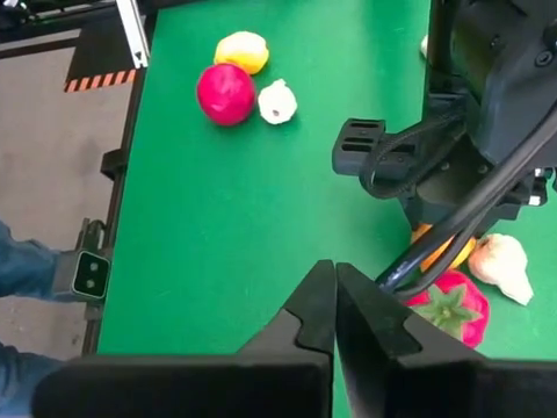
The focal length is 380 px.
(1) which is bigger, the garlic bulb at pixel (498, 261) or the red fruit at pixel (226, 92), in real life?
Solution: red fruit
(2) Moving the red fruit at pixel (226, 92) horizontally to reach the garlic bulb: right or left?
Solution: right
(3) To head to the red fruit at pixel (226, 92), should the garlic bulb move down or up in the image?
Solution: up
